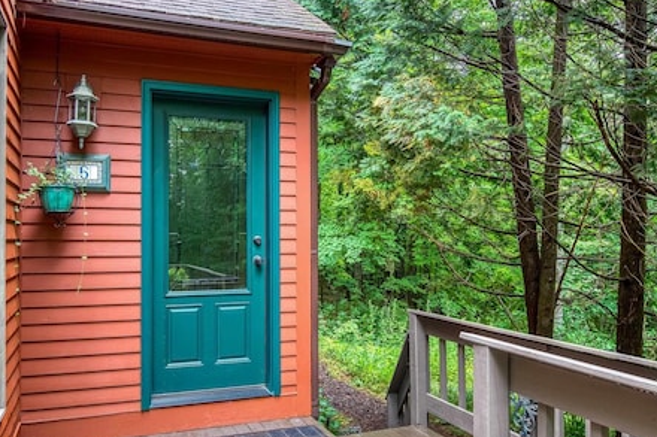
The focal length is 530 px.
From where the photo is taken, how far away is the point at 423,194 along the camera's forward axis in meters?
4.44

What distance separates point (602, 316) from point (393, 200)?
2.89 metres

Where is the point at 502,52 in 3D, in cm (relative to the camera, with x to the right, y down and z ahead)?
(149, -142, 468)

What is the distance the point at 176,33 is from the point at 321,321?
22.2ft

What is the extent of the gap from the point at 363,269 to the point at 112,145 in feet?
22.3

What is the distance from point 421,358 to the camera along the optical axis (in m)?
3.66

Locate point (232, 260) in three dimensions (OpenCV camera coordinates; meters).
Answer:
(-0.65, 0.28, 3.58)

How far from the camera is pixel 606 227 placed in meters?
4.48

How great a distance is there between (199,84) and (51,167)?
1.05 m

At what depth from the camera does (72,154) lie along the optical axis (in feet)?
10.4

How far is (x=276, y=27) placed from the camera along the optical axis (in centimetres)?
340

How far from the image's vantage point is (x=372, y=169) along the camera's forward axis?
15.0 feet

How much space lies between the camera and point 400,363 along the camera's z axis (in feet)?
13.3

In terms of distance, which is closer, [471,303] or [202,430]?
[202,430]

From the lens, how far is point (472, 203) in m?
5.01

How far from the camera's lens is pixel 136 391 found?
10.7 feet

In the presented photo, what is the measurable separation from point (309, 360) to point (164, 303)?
1058 mm

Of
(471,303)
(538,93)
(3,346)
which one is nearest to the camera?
(3,346)

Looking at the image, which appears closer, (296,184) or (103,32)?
(103,32)

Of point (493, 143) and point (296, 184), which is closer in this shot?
point (296, 184)

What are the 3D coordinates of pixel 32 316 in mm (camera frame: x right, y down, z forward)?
(-1740, 578, 3062)

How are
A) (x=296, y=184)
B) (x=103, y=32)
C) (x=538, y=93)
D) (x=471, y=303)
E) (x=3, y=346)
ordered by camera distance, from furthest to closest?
(x=471, y=303) → (x=538, y=93) → (x=296, y=184) → (x=103, y=32) → (x=3, y=346)

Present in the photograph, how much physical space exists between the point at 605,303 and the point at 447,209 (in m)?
2.21
